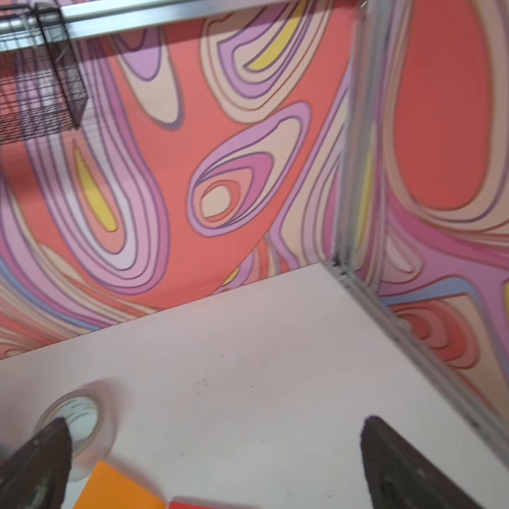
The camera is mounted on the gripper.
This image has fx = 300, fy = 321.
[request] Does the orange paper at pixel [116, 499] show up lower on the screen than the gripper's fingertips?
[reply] yes
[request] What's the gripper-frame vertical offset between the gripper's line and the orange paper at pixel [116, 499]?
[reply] 318 millimeters down
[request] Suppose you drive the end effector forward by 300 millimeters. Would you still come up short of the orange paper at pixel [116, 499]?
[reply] no
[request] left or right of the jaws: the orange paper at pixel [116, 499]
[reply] left
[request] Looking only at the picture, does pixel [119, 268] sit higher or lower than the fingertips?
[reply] higher
